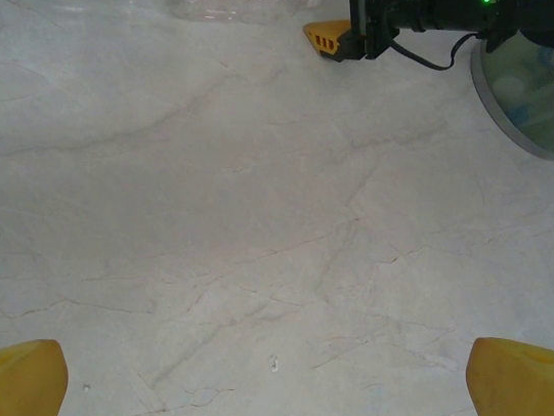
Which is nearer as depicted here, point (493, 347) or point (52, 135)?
point (493, 347)

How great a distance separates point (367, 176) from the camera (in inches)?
16.47

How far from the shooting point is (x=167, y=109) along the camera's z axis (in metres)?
0.354

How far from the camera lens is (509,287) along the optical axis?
0.444 m

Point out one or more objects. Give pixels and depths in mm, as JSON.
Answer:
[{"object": "table", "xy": [248, 218], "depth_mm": 349}]

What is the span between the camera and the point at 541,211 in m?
0.512

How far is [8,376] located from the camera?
0.071 meters

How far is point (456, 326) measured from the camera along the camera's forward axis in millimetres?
397

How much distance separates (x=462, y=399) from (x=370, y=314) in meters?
0.118

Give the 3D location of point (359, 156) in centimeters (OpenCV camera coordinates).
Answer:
(8.6, -5.4, 42.4)

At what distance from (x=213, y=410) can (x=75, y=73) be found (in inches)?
11.47

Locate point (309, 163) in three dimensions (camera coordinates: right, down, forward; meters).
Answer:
(0.032, -0.043, 0.396)

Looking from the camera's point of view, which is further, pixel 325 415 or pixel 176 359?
pixel 325 415

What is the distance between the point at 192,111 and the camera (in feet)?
1.193

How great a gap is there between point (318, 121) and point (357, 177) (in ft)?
0.232

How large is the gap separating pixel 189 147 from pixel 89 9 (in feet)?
0.520

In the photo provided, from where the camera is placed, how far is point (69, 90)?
0.324 metres

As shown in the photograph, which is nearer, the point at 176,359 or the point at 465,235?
the point at 176,359
